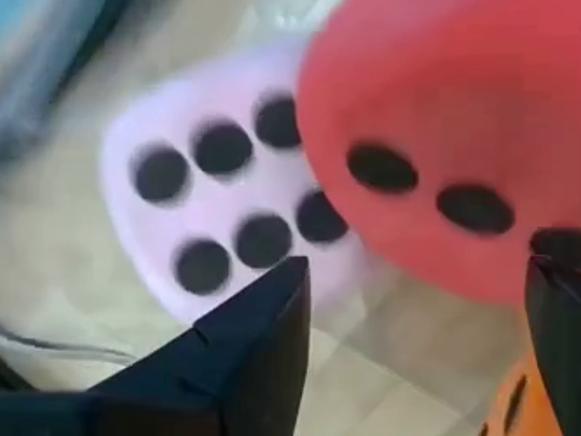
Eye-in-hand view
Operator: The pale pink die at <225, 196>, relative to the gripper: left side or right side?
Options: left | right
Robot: left
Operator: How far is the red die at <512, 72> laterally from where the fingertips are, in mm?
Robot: Right by 17 mm.
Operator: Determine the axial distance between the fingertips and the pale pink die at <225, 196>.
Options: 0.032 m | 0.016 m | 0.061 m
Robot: 0.061 m
